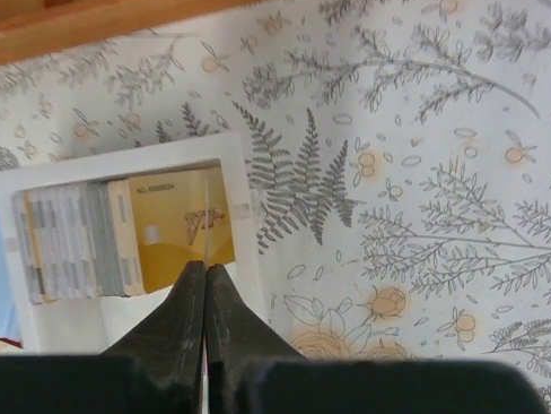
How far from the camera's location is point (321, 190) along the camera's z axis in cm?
29.0

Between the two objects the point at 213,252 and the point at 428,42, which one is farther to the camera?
the point at 428,42

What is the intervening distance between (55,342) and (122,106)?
0.466 ft

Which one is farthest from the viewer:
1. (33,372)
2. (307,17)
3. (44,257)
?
(307,17)

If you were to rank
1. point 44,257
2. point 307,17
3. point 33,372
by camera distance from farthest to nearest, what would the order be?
1. point 307,17
2. point 44,257
3. point 33,372

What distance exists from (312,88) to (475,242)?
0.127 meters

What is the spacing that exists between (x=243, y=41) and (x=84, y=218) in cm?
14.0

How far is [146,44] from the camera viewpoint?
0.933 ft

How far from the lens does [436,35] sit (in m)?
0.282

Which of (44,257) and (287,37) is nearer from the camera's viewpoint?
(44,257)

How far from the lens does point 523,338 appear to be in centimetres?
29.5

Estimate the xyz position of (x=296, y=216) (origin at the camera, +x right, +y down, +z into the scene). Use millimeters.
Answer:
(11, 6, 291)

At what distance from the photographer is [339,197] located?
29.0cm

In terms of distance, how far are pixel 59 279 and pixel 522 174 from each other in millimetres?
251

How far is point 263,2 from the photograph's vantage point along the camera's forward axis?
0.925 feet

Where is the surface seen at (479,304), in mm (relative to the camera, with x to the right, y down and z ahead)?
(115, 56, 294)

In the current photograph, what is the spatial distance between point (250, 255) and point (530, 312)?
0.175 m

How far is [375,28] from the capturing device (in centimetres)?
28.2

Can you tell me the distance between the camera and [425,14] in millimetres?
282

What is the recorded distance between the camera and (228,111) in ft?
0.942

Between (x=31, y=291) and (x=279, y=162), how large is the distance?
6.00 inches

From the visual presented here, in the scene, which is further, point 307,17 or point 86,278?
point 307,17

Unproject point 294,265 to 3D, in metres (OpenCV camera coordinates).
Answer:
(0.010, 0.035, 0.294)
